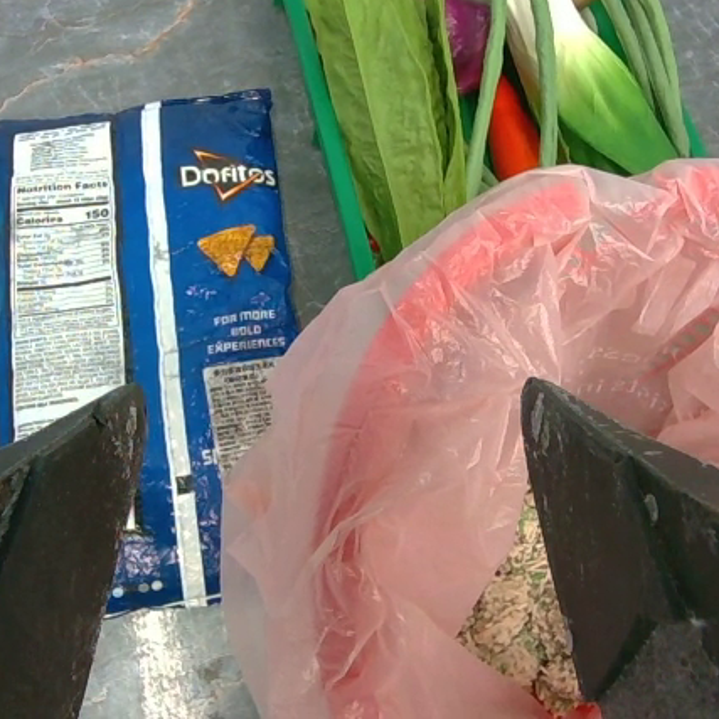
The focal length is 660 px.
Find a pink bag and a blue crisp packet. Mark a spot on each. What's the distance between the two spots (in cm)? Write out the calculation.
Pink bag: at (689, 297), depth: about 24.6 cm
Blue crisp packet: at (147, 265), depth: about 38.4 cm
Offset in the image plane: about 24.5 cm
Depth offset = 38.4 - 24.6 = 13.8 cm
Straight-line distance = sqrt(offset in the image plane^2 + depth offset^2) = sqrt(24.5^2 + 13.8^2) = 28.1 cm
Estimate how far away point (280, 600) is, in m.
0.164
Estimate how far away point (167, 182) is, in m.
0.401
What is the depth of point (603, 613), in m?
0.104
